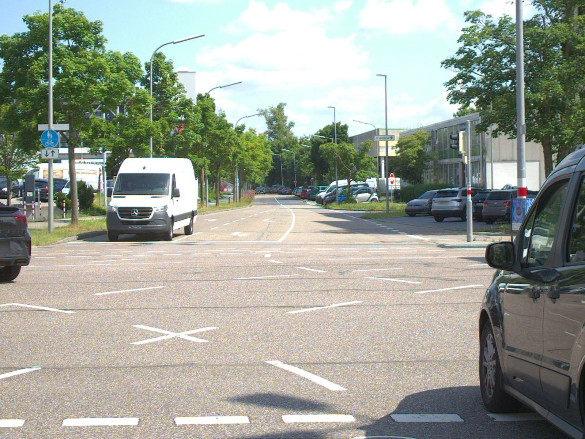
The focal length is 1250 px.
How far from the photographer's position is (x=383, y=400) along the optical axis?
9.01m

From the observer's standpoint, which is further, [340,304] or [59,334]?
[340,304]

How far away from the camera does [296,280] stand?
1882cm

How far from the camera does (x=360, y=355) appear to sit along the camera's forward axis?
1111 centimetres

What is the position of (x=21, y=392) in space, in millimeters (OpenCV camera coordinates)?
(-2003, 1272, 9270)

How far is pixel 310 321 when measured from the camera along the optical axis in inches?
541

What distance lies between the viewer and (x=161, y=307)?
49.8 feet

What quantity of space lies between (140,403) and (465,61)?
125 ft

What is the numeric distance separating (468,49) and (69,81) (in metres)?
14.2

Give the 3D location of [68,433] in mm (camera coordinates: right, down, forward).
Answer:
(-1403, 1327, 7842)

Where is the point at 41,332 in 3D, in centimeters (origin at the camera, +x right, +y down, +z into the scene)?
(-257, 115, 1282)

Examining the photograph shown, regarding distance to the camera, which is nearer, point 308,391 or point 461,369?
point 308,391

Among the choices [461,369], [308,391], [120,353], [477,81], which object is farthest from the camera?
[477,81]

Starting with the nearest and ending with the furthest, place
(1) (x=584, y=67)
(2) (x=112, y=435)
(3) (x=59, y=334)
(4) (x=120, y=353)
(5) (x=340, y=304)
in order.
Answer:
1. (2) (x=112, y=435)
2. (4) (x=120, y=353)
3. (3) (x=59, y=334)
4. (5) (x=340, y=304)
5. (1) (x=584, y=67)

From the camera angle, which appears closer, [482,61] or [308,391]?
[308,391]

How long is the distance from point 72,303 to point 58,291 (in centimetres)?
163

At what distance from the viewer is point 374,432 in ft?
25.6

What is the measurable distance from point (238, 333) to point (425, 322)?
2155 millimetres

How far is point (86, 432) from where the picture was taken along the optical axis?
25.6 feet

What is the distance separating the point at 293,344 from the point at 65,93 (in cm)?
3273

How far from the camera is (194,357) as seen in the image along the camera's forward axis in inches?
435

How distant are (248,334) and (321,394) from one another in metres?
3.45

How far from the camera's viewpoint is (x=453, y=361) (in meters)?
10.7
